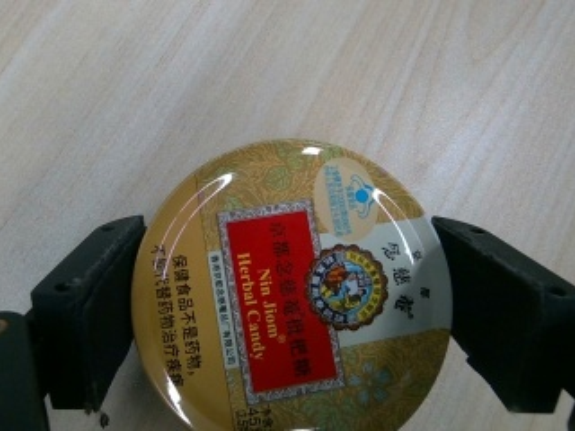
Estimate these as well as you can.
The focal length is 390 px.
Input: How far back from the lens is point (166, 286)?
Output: The camera is 76 mm from point (166, 286).
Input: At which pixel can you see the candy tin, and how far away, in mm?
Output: (290, 286), 86 mm
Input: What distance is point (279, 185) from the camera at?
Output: 79 mm, roughly.
